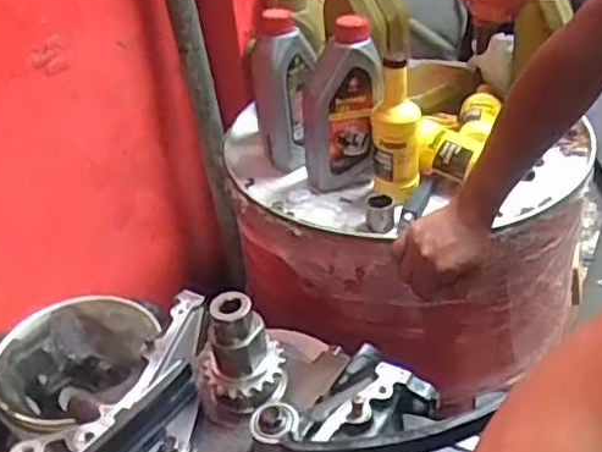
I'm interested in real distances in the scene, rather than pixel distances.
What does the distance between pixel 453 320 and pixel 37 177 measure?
0.629 meters

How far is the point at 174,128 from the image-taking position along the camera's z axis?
4.025 feet

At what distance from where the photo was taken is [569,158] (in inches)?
39.14

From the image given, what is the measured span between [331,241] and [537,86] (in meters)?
0.317

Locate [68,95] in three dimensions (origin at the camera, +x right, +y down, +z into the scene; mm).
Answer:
(-340, -191, 1031)

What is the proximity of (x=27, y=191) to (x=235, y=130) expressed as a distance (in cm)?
34.9

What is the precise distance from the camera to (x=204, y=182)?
4.292ft

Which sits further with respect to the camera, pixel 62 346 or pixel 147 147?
pixel 147 147

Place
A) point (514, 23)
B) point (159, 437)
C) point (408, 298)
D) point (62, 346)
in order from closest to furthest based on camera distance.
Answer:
point (159, 437) → point (62, 346) → point (408, 298) → point (514, 23)

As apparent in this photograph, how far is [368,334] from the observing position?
1.002 meters

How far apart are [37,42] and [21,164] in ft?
0.567

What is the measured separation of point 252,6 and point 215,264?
49.3 centimetres

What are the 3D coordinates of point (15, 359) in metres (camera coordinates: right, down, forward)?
(-0.336, 0.157, 0.835)

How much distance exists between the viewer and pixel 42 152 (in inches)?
40.11

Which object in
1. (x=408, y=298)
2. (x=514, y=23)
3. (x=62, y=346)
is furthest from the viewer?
(x=514, y=23)

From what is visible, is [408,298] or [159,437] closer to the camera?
[159,437]

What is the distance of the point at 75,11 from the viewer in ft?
3.305

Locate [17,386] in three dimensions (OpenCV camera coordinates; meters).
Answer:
(-0.329, 0.187, 0.826)

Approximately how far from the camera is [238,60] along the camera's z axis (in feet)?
3.939

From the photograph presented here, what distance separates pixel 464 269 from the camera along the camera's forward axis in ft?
2.666

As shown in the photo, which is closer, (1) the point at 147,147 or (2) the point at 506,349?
(2) the point at 506,349

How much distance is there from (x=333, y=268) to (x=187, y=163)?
0.461 metres

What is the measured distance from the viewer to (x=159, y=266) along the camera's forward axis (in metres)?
1.287
